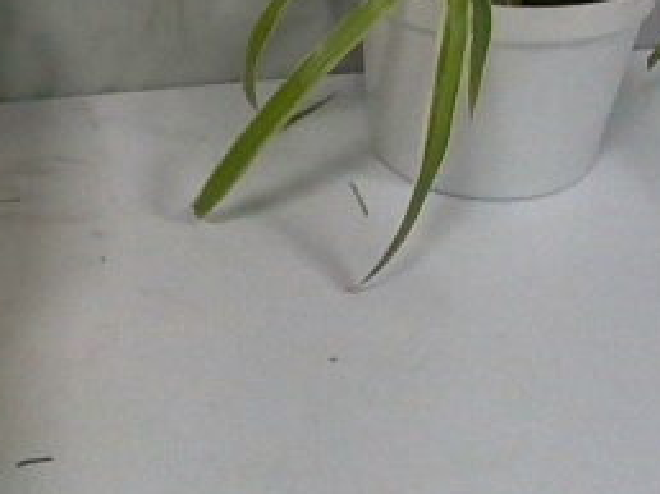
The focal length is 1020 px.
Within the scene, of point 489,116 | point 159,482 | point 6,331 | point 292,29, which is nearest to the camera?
point 159,482

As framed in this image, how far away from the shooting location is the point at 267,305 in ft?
1.774

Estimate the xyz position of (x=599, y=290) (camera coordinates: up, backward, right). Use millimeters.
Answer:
(-22, -571, 140)

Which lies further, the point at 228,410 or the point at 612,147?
the point at 612,147

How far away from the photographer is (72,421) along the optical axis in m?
0.461

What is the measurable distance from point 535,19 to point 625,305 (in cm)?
15.7

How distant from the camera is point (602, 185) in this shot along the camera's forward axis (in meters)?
0.659

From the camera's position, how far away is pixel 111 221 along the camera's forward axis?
59.5 cm

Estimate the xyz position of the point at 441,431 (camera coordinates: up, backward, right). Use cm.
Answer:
(-8.2, -47.7, 4.8)

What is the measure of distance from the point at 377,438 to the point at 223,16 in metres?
0.346

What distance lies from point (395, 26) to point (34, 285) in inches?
9.83

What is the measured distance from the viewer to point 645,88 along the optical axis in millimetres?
773

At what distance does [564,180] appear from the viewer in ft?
2.104

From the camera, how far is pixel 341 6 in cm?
68.9

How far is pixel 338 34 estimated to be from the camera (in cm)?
53.7

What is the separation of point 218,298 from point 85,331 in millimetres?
73

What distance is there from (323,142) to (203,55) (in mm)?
109

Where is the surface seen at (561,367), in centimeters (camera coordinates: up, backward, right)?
(-5.7, -51.8, 10.9)

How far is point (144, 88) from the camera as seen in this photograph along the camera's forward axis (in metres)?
0.716

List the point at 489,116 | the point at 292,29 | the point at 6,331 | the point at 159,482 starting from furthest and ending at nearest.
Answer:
1. the point at 292,29
2. the point at 489,116
3. the point at 6,331
4. the point at 159,482

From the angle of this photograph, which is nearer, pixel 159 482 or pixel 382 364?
pixel 159 482

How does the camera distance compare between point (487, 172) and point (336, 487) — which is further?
point (487, 172)

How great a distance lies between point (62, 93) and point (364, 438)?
0.364 metres
